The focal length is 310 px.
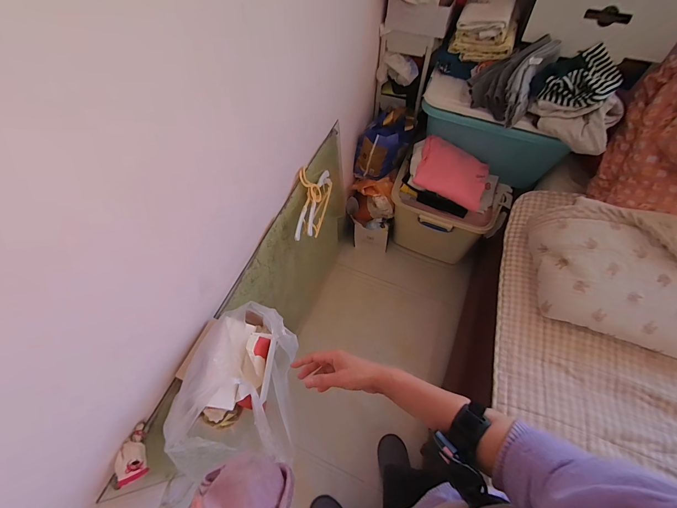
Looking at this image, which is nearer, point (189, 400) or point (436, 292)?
point (189, 400)

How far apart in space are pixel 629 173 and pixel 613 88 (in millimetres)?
236

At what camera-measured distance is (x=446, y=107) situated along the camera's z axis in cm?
109.2

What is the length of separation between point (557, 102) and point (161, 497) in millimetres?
1543

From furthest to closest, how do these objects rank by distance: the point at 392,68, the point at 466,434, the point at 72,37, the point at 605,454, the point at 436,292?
the point at 436,292
the point at 392,68
the point at 605,454
the point at 72,37
the point at 466,434

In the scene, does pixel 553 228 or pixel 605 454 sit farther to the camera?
pixel 553 228

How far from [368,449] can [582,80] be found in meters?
1.466

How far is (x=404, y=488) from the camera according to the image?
2.738ft

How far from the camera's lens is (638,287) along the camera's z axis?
0.791m

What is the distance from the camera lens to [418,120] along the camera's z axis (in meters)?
1.264

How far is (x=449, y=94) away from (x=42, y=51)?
1062 mm

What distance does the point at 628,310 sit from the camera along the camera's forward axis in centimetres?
81.0

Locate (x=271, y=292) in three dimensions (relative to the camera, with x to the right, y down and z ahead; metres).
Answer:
(-0.208, 0.121, 0.956)

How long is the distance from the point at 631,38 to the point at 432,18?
1.787ft

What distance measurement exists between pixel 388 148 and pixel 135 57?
886mm

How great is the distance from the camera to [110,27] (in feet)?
1.771

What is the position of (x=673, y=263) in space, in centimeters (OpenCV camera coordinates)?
(84.9, 2.5, 78.0)

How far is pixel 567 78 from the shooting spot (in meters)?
0.852

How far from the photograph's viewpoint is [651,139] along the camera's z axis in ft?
2.604

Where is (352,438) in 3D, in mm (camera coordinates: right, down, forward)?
(57, 784, 1305)

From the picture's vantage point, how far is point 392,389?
463 millimetres

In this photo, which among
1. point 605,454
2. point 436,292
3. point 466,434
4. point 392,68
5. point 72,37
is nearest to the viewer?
point 466,434

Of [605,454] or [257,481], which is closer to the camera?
[257,481]
